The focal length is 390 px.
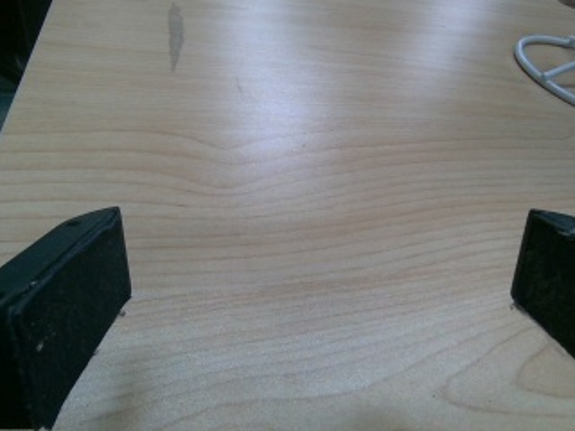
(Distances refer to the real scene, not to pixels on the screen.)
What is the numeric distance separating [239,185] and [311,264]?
4.6cm

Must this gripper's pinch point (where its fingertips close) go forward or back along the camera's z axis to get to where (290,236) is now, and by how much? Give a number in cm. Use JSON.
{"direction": "forward", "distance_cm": 3.8}

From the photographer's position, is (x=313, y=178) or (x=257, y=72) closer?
(x=313, y=178)

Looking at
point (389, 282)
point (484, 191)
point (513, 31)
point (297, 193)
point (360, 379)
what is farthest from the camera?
point (513, 31)

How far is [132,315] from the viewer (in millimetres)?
118

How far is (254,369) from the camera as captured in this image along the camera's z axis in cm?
11.4

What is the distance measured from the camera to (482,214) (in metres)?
0.18

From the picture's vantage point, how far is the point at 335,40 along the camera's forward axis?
0.27 metres

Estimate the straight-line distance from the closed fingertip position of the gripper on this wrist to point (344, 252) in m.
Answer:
0.04

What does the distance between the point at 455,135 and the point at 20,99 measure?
22.0 cm

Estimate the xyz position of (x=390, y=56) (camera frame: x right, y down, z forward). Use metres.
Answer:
(0.072, -0.111, 0.274)

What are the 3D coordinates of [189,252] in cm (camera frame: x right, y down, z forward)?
(-3.4, 1.3, 13.7)

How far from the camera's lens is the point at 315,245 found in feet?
0.49

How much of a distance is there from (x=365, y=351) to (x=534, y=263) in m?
0.06

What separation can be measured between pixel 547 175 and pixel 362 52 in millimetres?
138

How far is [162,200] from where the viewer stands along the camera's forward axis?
150 mm

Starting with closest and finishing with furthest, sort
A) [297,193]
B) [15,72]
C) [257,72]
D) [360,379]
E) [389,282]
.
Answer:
[360,379] → [389,282] → [297,193] → [257,72] → [15,72]

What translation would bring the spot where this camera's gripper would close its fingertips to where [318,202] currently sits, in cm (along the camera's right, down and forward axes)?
(0.5, -0.8, 5.3)

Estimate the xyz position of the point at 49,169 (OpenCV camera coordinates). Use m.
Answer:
(-0.092, -0.018, 0.149)

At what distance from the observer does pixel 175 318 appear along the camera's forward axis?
120mm

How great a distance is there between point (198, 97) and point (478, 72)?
8.16 inches

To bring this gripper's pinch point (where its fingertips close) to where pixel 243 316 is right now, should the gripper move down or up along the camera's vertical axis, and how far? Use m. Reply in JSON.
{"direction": "down", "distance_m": 0.030}

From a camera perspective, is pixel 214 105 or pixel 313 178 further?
pixel 214 105

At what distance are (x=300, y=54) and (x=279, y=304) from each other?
18.0 centimetres

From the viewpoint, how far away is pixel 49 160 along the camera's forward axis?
0.15 metres

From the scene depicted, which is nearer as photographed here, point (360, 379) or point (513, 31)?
point (360, 379)

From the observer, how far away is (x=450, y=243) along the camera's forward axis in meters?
0.16
